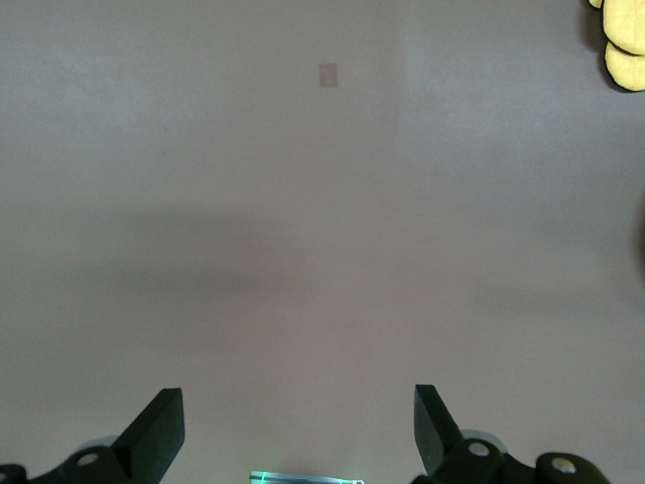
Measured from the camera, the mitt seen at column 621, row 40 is 464 millimetres away.
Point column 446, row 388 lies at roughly 616 millimetres from the camera.
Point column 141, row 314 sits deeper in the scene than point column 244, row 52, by 94 millimetres.
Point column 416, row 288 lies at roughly 580 millimetres from the camera.
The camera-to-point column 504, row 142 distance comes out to 527 millimetres.
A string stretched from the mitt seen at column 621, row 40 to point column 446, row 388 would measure 520 millimetres.
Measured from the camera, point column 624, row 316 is 576 millimetres away.
